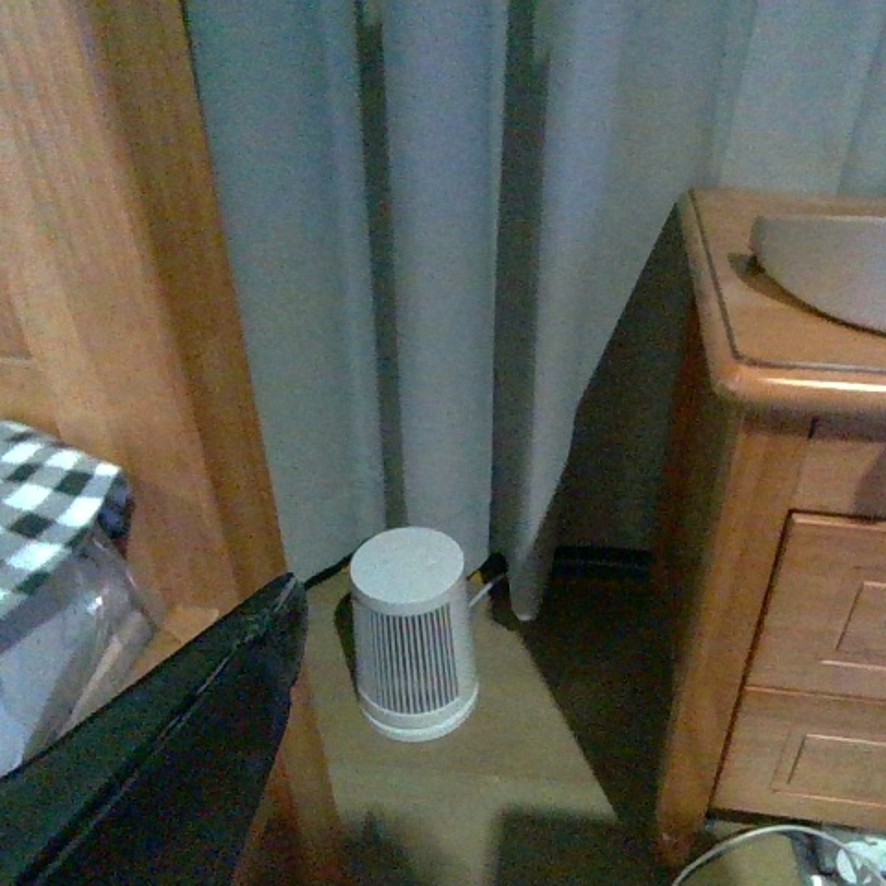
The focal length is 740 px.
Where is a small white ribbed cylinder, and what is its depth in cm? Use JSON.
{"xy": [412, 634], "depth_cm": 70.6}
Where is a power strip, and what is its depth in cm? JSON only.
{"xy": [864, 859], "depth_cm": 61.9}
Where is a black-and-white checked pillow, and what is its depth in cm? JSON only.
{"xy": [15, 526], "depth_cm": 27.1}
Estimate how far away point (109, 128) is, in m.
0.24
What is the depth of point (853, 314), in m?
0.40
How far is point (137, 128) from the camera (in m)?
0.25
